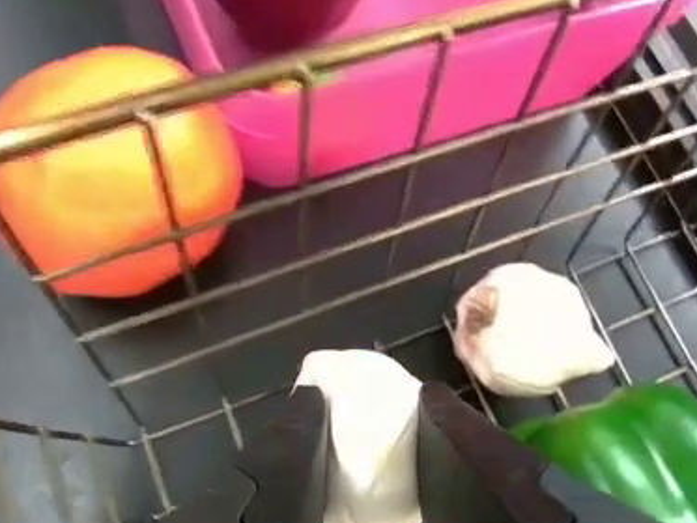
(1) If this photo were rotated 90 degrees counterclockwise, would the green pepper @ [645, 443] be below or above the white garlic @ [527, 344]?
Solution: Above.
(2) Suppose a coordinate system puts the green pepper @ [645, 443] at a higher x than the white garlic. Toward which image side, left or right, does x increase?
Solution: Right.
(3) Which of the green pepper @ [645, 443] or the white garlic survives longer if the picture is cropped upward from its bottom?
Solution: The white garlic.
